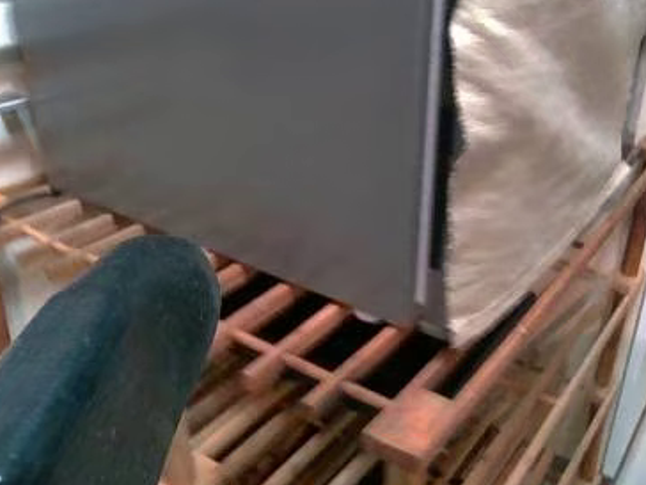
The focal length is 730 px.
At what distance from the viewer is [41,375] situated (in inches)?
2.64

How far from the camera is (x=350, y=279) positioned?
50.1cm

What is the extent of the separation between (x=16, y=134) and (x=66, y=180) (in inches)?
3.09

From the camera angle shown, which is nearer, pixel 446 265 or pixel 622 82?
pixel 446 265

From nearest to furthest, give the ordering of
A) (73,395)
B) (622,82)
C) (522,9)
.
(73,395) < (522,9) < (622,82)

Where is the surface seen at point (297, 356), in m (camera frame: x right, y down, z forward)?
(-0.017, 0.078, 0.510)

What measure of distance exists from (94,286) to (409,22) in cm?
33.9

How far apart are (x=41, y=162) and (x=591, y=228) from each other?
0.543 metres

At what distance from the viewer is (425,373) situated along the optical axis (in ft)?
1.575

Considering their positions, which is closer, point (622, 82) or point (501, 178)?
point (501, 178)

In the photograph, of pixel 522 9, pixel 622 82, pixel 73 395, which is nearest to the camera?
pixel 73 395

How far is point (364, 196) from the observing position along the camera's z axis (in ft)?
1.510

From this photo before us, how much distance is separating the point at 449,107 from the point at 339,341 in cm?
20.3

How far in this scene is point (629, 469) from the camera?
1.146 m

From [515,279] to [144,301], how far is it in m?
0.486

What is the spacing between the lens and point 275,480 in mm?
643

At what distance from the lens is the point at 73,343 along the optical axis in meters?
0.071

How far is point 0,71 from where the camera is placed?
0.678 metres

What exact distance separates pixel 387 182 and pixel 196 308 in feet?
1.167

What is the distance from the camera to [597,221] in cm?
72.1

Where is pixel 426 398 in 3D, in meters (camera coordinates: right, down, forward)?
(0.067, 0.100, 0.465)

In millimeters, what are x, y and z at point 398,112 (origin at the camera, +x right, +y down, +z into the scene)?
(44, -75, 416)

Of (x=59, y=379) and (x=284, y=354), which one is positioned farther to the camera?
(x=284, y=354)
